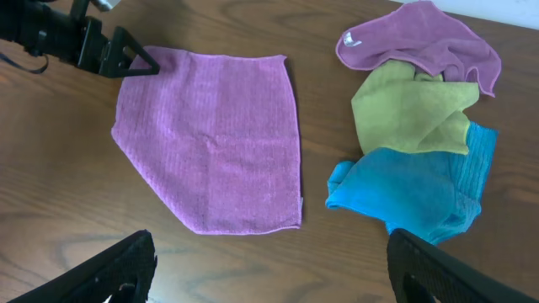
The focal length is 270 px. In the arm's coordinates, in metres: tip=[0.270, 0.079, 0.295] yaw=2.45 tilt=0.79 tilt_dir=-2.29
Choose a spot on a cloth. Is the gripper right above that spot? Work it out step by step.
Cloth: at (206, 131)
Going straight down, the gripper lands at: (261, 251)
Offset right in the picture ≈ -0.090 m
Offset up in the picture ≈ 0.178 m
Picture right, in the arm's axes = (cos(yaw), sin(yaw)) = (cos(2.45), sin(2.45)) = (-0.770, 0.638)
Picture up, in the arm's axes = (-sin(yaw), cos(yaw)) = (-0.638, -0.770)
Move = offset right × picture right + offset up × picture up = -0.090 × (-0.770, 0.638) + 0.178 × (-0.638, -0.770) = (-0.044, -0.194) m
Target = tip + move = (0.270, 0.079) + (-0.044, -0.194) = (0.226, -0.115) m
Distance to move = √((-0.044)² + (-0.194)²) = 0.199 m
Lined up (within 0.02 m)? 0.199 ≥ 0.02, so no
